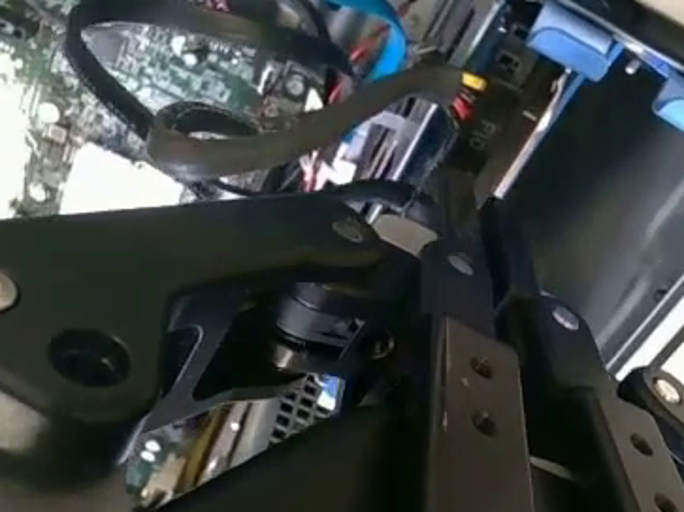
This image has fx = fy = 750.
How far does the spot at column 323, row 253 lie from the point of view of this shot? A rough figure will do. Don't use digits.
Eleven centimetres
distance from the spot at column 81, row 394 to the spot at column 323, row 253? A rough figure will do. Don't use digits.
Four centimetres
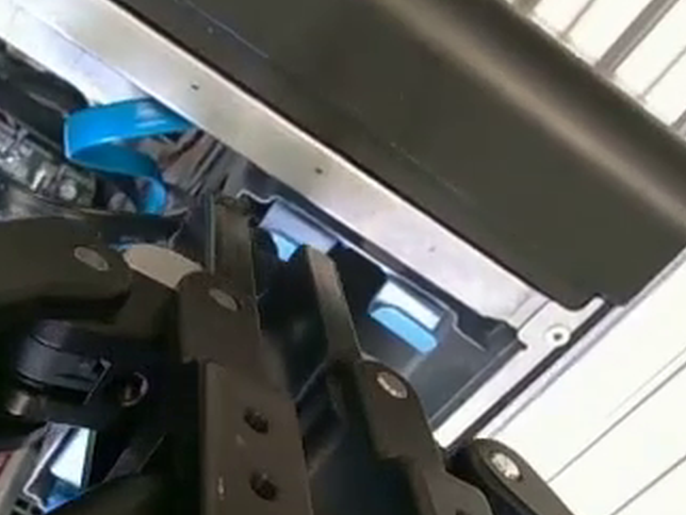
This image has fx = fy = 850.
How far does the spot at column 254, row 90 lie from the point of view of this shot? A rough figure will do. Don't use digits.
Sixteen centimetres
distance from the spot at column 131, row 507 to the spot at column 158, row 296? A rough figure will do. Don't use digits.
Four centimetres
